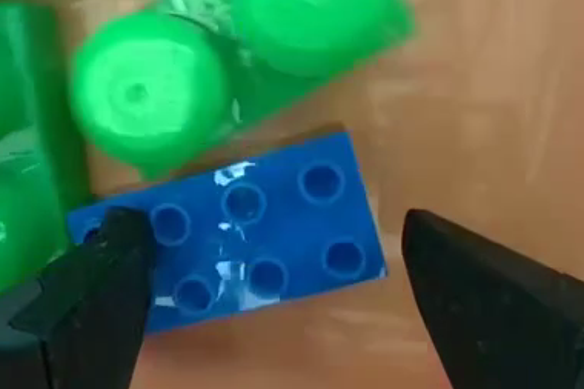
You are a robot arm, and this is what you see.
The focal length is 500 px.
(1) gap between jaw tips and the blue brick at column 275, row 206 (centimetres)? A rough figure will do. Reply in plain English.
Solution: Measured from the fingertips, the blue brick at column 275, row 206 is 2 centimetres away.
